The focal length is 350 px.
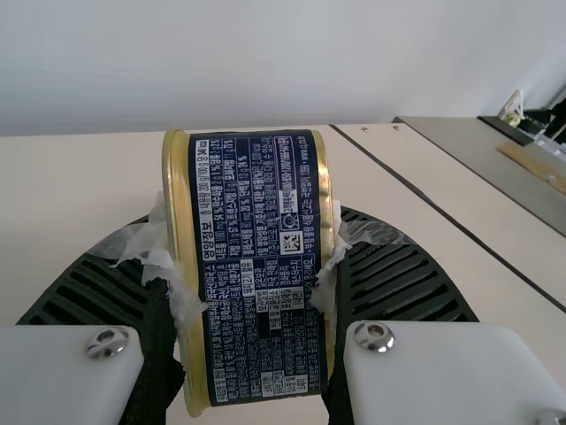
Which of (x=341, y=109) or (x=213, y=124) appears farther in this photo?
(x=341, y=109)

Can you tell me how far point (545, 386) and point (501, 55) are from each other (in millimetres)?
1204

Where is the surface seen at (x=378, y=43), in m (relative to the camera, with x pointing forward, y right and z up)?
(0.579, 0.160, 0.275)

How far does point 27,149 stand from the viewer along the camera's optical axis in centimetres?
25.7

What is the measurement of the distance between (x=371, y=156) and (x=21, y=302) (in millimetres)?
479

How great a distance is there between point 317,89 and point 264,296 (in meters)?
0.52

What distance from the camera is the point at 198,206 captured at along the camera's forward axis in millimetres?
97

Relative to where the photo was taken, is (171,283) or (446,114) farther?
(446,114)

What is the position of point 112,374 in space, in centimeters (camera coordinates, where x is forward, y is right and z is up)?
(6.1, -3.0, -3.0)

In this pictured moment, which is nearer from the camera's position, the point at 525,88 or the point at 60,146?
the point at 60,146

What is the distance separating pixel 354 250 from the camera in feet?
0.34

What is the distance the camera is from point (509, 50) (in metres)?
1.01

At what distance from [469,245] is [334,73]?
13.10 inches

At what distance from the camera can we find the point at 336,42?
1.673 ft

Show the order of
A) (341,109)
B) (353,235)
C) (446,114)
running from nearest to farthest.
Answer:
1. (353,235)
2. (341,109)
3. (446,114)

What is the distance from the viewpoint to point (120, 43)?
330 millimetres

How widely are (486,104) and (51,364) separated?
4.924 feet

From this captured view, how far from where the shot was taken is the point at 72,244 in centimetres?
21.7

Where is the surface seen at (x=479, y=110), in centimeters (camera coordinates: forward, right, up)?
(126.7, 72.9, 35.8)

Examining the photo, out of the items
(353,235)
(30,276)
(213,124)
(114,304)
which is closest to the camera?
(114,304)

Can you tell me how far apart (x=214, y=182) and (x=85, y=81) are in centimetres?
31.4

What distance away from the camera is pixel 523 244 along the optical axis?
53.9 cm

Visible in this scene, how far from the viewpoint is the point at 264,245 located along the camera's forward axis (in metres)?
0.10
